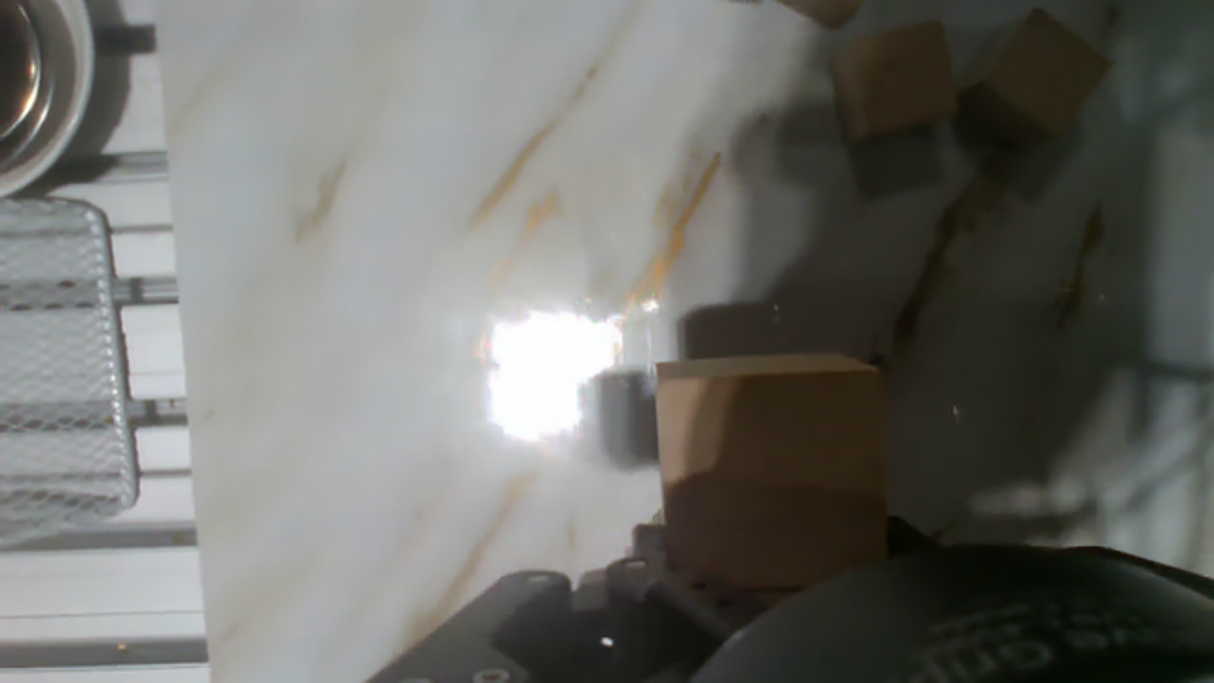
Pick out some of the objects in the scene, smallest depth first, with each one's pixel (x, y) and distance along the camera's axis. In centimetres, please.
round metal bowl: [63, 29]; 29.1 cm
metal wire basket: [67, 460]; 31.7 cm

